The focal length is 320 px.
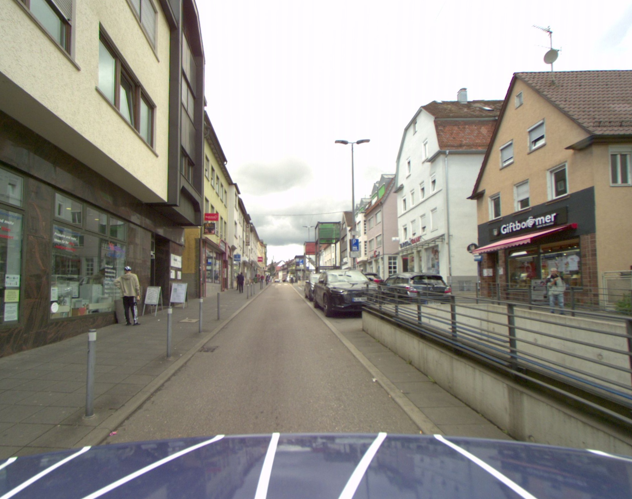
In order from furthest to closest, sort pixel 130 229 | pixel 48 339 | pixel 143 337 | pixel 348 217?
pixel 348 217
pixel 130 229
pixel 143 337
pixel 48 339

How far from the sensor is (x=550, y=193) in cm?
1611

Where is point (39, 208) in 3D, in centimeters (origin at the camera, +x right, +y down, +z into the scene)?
(-550, -82, 569)

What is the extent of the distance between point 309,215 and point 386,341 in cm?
3427

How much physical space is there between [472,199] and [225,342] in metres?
19.0

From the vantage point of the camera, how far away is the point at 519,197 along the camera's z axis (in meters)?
18.1

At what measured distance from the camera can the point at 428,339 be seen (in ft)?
15.3

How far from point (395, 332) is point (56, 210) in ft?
26.8

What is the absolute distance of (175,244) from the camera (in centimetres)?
1342

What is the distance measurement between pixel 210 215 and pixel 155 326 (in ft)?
35.7

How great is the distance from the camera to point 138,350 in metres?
6.28

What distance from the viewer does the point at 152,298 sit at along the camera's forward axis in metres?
10.2

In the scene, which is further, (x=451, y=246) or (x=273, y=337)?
(x=451, y=246)

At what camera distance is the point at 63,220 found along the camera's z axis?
26.9ft

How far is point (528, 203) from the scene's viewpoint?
59.5 ft

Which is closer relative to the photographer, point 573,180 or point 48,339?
point 48,339

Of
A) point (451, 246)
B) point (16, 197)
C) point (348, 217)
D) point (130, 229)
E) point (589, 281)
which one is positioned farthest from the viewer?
point (348, 217)

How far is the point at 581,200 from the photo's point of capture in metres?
14.5

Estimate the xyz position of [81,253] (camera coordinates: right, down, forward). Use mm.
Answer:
(-8324, 139, 10197)

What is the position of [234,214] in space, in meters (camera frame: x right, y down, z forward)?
(-7.66, -3.20, 28.41)

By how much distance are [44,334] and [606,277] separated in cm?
1822

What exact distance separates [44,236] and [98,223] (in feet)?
9.80
